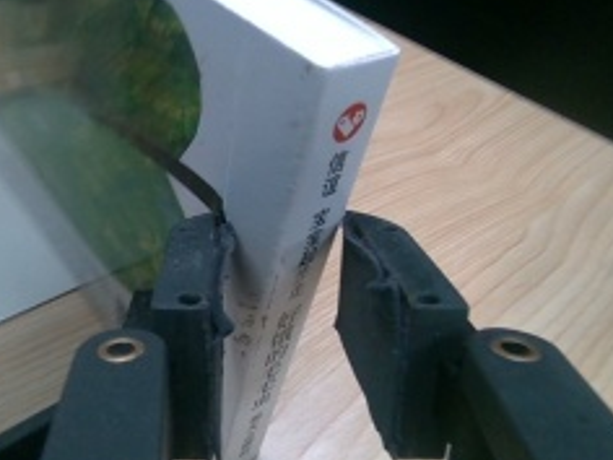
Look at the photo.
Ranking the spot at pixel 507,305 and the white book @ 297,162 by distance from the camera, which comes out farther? The spot at pixel 507,305
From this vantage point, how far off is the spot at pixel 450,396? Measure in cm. 7.9 cm
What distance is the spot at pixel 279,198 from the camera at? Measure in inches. 3.4 in
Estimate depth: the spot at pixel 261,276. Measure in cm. 9.7 cm
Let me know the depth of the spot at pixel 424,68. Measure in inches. 15.9 in
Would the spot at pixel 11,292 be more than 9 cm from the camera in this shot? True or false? True
